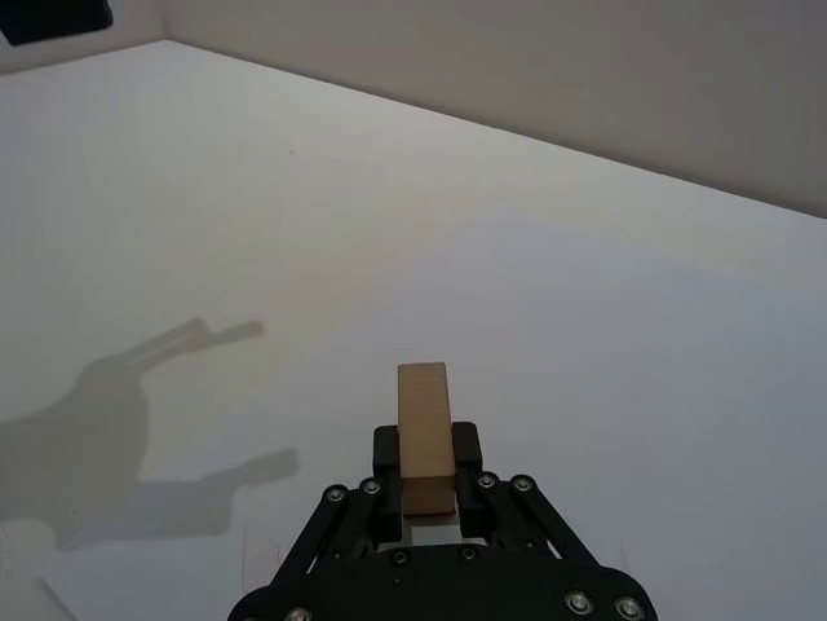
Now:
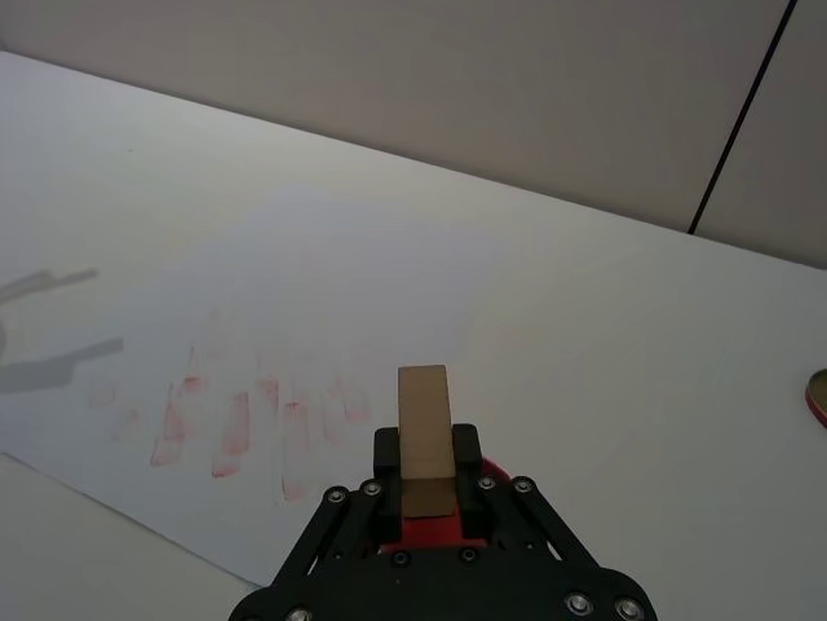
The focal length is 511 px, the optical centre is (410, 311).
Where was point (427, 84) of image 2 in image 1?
[695, 64]
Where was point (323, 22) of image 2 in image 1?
out of view
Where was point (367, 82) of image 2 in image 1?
[598, 62]
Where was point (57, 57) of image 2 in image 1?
[218, 43]
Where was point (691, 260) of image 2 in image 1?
out of view
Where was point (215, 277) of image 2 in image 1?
[411, 345]
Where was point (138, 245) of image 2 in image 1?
[308, 285]
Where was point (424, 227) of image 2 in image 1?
[696, 276]
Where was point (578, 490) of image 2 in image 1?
out of view
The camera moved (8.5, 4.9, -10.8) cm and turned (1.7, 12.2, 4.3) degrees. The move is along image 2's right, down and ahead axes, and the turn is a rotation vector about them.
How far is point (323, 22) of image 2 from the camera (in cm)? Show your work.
In image 1: out of view, so can't triangulate
Depth ~ 48.6 cm
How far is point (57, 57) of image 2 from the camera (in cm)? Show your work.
In image 1: (218, 43)
Lens distortion: small
Corrected for the turn = (218, 43) rotated by (-1.7, -12.2, -4.3) degrees = (63, 53)
Shift in x = 63 - 57 = 6 px, too small to triangulate
Depth ~ 68.9 cm
